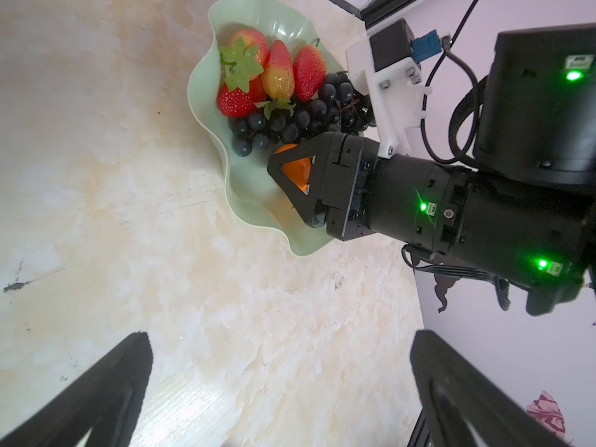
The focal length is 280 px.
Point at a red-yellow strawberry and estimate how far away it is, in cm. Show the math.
Pixel: (279, 73)
Edge pixels: (273, 43), (280, 98)
Span in the image = √((280 − 273)² + (98 − 43)²) = 55 px
Actual span ≈ 5.0 cm
Depth = focal length × actual span / span in the image = 280 × 5.0 / 55 = 25.5 cm
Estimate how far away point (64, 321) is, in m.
0.17
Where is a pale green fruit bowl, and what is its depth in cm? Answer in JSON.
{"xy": [287, 24], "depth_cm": 28.1}
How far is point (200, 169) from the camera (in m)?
0.25
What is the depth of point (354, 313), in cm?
39.6
